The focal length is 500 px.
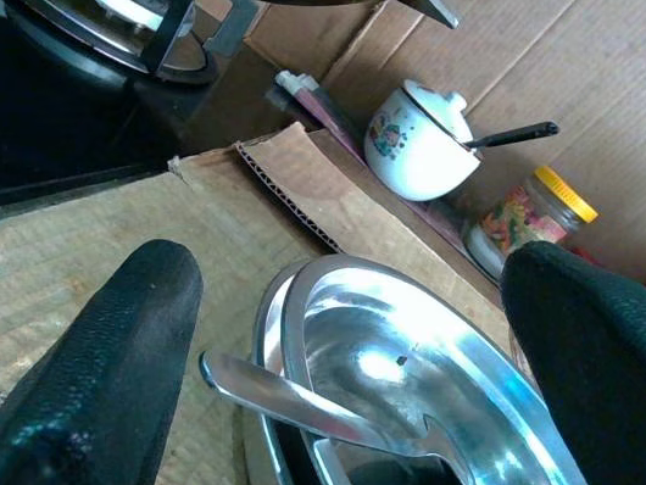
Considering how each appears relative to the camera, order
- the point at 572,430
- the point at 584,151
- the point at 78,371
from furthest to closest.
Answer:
the point at 584,151, the point at 572,430, the point at 78,371

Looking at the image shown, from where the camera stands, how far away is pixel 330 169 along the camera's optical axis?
399 mm

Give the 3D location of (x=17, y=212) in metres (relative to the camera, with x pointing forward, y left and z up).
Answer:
(0.175, 0.110, 0.011)

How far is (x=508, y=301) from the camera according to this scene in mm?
102

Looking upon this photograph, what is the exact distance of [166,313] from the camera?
7.7 centimetres

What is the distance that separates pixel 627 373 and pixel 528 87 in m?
0.550

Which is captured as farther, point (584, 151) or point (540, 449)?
point (584, 151)

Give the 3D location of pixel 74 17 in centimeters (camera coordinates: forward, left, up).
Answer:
(30.3, 15.7, 14.2)

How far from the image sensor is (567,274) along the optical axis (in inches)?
3.26

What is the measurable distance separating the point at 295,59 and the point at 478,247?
31.8 centimetres

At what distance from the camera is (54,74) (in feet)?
0.838

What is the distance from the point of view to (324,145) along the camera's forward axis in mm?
472

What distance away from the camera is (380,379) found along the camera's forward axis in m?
0.205

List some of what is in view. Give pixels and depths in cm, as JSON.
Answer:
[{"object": "metal spoon", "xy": [285, 401], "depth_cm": 10.6}, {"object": "top bowl", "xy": [432, 371], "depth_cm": 21.9}]

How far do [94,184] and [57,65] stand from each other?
101mm

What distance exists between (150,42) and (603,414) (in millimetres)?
327

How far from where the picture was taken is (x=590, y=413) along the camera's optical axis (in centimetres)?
7.8

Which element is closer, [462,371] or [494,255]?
[462,371]
